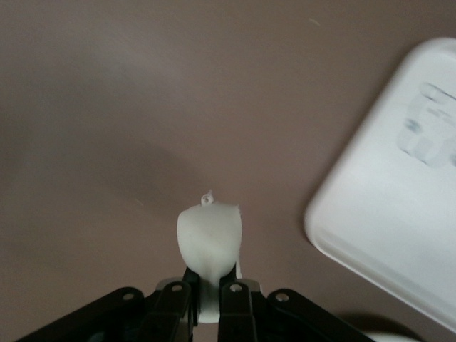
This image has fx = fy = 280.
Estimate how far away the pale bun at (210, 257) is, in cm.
14.0
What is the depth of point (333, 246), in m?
0.264
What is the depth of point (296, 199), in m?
0.269
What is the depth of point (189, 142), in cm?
27.1
